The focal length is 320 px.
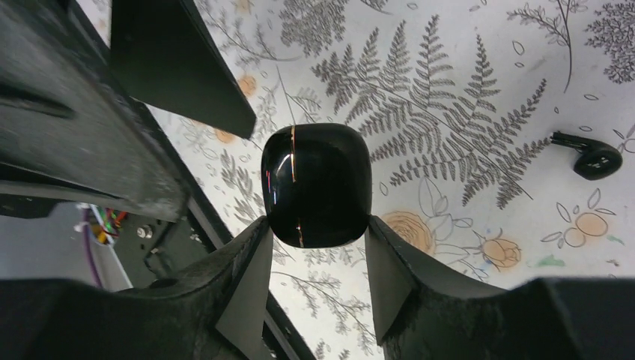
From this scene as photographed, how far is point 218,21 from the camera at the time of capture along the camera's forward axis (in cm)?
28.1

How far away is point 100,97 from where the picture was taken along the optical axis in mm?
76

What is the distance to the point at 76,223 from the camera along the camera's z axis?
0.409 meters

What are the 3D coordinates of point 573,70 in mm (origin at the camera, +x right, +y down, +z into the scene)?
(129, -57, 163)

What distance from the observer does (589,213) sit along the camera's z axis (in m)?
0.162

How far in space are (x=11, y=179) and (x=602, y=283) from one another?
118 mm

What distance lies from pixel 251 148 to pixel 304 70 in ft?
0.250

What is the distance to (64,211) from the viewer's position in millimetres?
424

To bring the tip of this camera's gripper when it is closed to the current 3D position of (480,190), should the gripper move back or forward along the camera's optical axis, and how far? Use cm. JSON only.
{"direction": "forward", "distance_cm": 3.7}

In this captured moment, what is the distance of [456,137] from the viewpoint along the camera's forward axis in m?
0.191

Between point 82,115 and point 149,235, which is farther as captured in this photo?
point 149,235

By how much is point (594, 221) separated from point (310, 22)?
213 millimetres

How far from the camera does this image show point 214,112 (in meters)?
0.160

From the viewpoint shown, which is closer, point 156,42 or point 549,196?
point 156,42

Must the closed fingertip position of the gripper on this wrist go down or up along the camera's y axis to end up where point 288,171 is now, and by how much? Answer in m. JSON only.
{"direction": "up", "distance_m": 0.023}

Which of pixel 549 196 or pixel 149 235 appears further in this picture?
pixel 149 235

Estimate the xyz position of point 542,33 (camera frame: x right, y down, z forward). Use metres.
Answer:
(0.117, -0.079, 0.169)

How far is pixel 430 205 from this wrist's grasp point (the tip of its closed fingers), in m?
0.086

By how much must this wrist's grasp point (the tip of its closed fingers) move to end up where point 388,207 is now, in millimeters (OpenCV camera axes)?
(45, -3, 64)

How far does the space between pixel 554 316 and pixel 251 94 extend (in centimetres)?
26.1

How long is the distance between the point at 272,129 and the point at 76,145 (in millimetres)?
181

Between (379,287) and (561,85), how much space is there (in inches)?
5.77

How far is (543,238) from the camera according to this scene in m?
0.172

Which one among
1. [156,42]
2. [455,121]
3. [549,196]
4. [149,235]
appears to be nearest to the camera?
[156,42]

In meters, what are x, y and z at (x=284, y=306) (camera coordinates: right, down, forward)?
(-0.028, 0.098, 0.258)

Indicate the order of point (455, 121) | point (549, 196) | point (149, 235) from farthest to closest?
point (149, 235) → point (455, 121) → point (549, 196)

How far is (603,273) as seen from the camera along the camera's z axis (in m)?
0.161
